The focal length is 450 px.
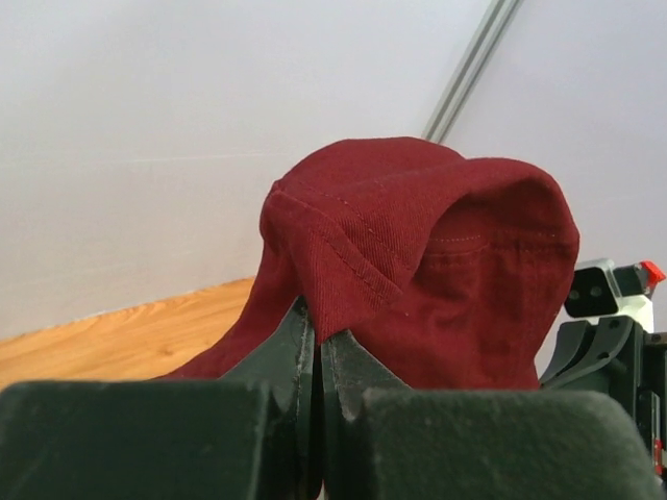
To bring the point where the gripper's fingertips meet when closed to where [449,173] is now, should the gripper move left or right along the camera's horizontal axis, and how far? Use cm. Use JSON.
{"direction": "right", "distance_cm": 4.1}

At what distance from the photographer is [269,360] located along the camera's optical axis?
0.296ft

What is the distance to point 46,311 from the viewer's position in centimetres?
52.3

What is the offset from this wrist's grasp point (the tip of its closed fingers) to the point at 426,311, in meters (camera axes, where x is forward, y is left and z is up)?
(0.012, -0.038, -0.002)

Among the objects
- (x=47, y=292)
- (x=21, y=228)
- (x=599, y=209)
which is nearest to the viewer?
(x=21, y=228)

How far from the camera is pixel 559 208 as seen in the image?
158 millimetres

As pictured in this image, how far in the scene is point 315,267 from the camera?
10.9cm

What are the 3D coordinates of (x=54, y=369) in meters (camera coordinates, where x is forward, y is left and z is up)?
(0.505, 0.322, -0.138)

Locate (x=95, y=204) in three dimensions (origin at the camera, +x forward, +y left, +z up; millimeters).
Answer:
(472, 255, 48)

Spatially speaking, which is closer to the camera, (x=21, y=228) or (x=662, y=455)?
(x=662, y=455)

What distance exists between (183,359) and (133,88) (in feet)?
1.103

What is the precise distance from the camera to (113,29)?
0.373 meters

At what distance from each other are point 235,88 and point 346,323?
1.441ft

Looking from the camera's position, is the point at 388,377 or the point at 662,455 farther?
the point at 662,455

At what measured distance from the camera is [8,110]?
14.26 inches

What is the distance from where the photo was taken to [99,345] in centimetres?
54.8

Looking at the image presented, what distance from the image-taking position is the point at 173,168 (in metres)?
0.505

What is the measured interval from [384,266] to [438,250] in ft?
0.163

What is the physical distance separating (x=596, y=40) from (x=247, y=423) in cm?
72.2

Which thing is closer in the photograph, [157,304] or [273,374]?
[273,374]

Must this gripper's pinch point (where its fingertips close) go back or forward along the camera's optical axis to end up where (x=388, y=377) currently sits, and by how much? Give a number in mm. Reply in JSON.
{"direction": "back", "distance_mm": 65}

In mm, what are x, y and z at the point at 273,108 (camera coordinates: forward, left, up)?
(540, 72, 169)

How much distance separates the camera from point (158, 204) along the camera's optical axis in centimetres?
52.7

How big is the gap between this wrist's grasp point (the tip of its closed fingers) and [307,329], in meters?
0.041

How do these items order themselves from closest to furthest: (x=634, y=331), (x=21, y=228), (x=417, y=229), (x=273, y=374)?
(x=273, y=374) < (x=417, y=229) < (x=634, y=331) < (x=21, y=228)

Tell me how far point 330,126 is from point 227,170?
16.1cm

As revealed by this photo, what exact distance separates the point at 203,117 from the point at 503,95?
1.519ft
